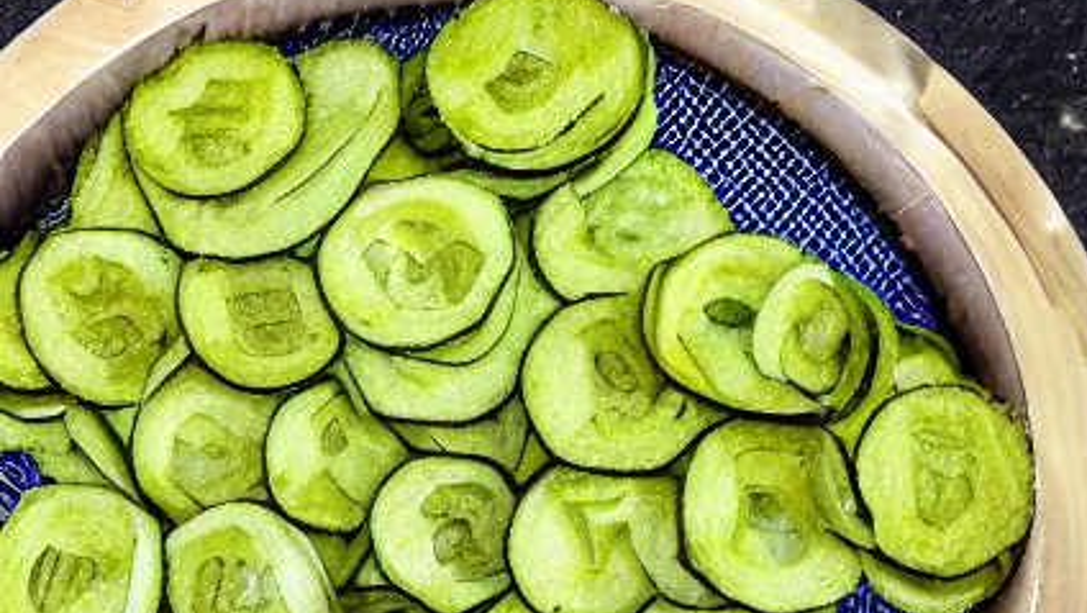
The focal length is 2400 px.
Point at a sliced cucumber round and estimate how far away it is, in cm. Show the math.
Pixel: (306, 170)
Edge pixels: (196, 255), (396, 70)
Span in pixels = √((396 − 196)² + (255 − 70)²) = 272 px
True span ≈ 5.3 cm
Depth = focal length × true span / span in pixels = 2400 × 5.3 / 272 = 46.8 cm
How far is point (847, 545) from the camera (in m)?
0.47
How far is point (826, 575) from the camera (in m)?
0.47
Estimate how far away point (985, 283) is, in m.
0.47
